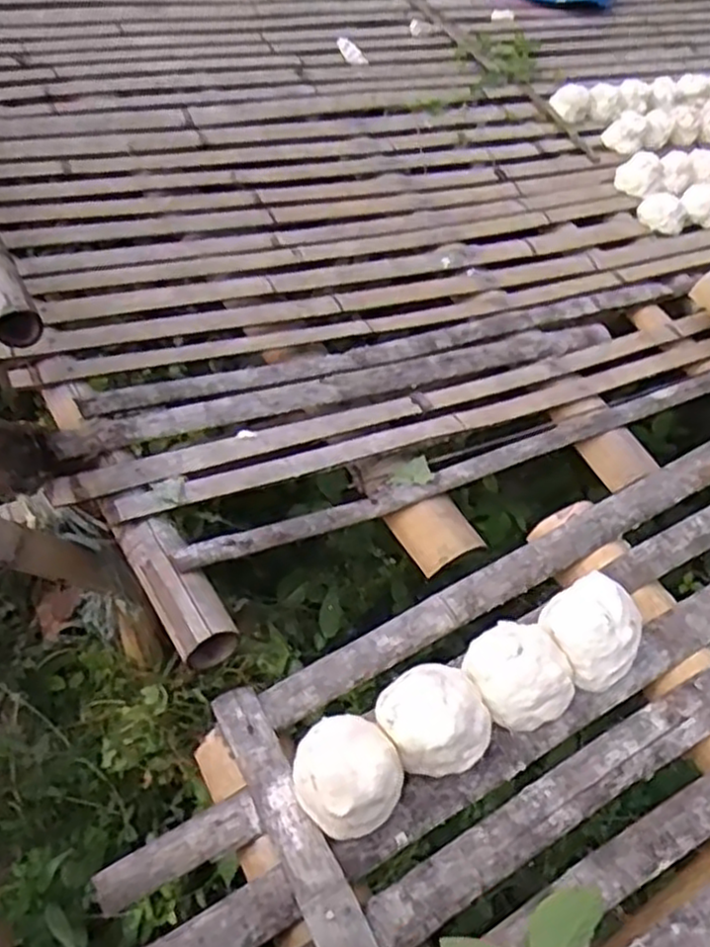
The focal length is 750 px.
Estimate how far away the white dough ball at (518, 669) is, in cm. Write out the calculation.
Opposite edges: (496, 623), (555, 720)
Actual span ≈ 10.5 cm
Span in the image = √((555 - 496)² + (720 - 623)²) = 114 px
Distance = focal length · actual span / span in the image = 750 · 10.5 / 114 = 69.1 cm
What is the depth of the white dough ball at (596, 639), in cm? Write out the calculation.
Opposite edges: (568, 587), (623, 677)
Actual span ≈ 10.1 cm
Span in the image = √((623 - 568)² + (677 - 587)²) = 105 px
Distance = focal length · actual span / span in the image = 750 · 10.1 / 105 = 72.1 cm
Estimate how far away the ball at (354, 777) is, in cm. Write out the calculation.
Opposite edges: (346, 714), (346, 841)
Actual span ≈ 10.8 cm
Span in the image = 841 - 714 = 127 px
Distance = focal length · actual span / span in the image = 750 · 10.8 / 127 = 63.8 cm
